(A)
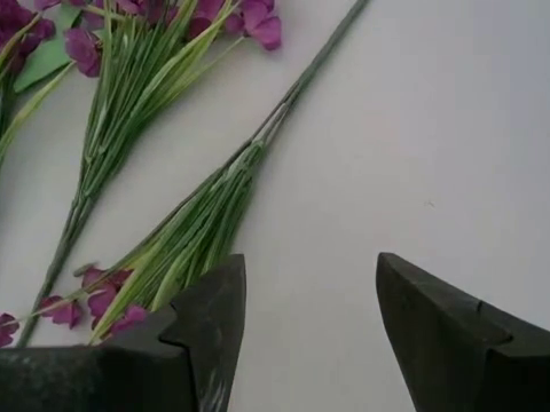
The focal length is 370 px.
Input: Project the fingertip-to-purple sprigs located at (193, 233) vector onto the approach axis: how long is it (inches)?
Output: 3.9 inches
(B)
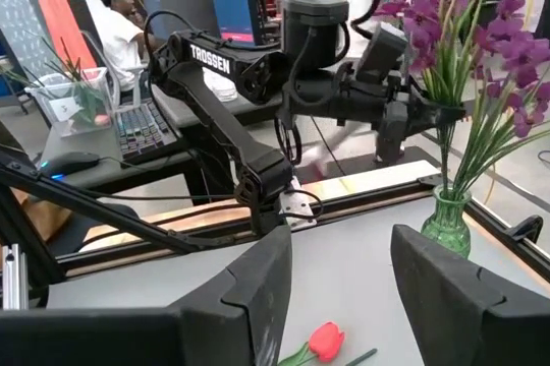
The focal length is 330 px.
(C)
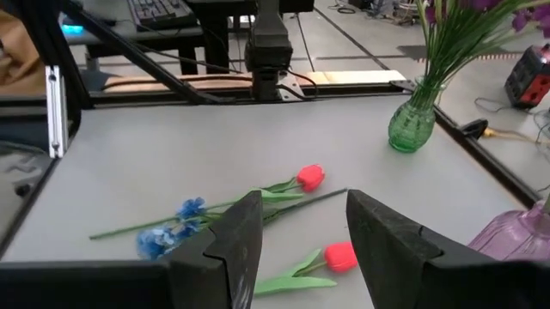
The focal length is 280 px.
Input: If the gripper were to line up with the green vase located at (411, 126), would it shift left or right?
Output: right
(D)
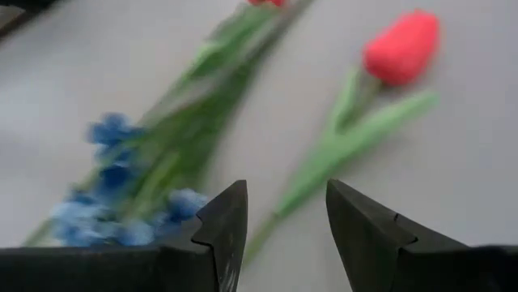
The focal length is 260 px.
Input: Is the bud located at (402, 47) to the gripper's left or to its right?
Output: right
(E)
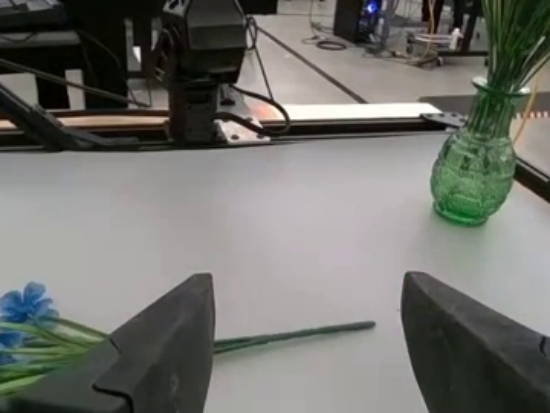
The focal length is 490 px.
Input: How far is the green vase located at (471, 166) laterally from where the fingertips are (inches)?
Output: right 7.1 inches
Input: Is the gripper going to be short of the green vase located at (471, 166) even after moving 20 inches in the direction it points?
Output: no
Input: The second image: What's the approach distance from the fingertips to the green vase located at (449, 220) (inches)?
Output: 12.3 inches
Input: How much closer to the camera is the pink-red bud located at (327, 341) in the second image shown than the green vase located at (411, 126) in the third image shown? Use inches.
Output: 3.8 inches
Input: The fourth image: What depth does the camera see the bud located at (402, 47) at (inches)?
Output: 5.8 inches
